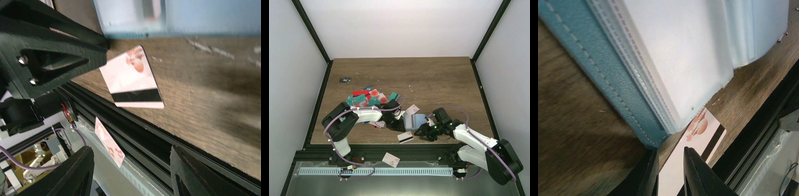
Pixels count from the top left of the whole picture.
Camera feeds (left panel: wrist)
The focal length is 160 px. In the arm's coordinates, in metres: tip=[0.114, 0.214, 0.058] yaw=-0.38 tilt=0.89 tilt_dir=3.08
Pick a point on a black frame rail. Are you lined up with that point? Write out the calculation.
Black frame rail: at (163, 143)
Going straight down, the gripper lands at: (183, 116)
Offset right in the image: about -0.015 m
Offset up in the image: about -0.054 m
Image right, in the arm's axes = (cos(yaw), sin(yaw)) = (cos(-0.38), sin(-0.38)) = (0.929, -0.371)
Image up, in the arm's axes = (-sin(yaw), cos(yaw)) = (0.371, 0.929)
Move = offset right * image right + offset up * image up = -0.015 * (0.929, -0.371) + (-0.054) * (0.371, 0.929) = (-0.034, -0.045) m
Goal = tip + move = (0.114, 0.214) + (-0.034, -0.045) = (0.080, 0.169) m
Distance to move = sqrt((-0.034)^2 + (-0.045)^2) = 0.056 m
Lined up (within 0.02 m)? 0.056 >= 0.02, so no
